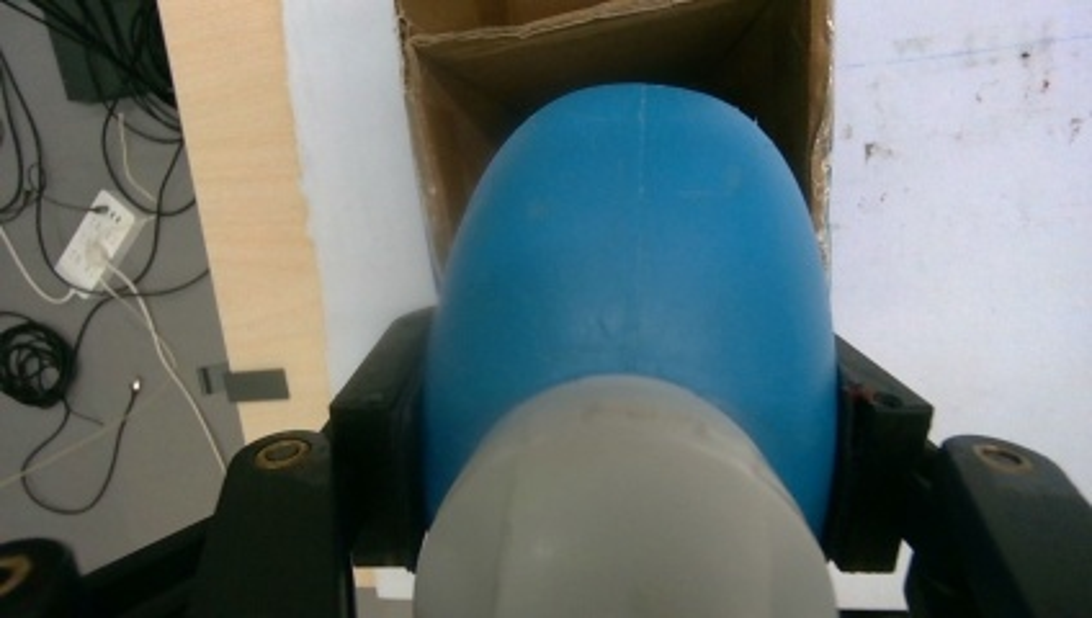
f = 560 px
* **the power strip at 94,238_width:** 10.8 centimetres
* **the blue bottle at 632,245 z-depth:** 7.4 centimetres
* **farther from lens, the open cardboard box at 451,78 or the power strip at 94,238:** the power strip
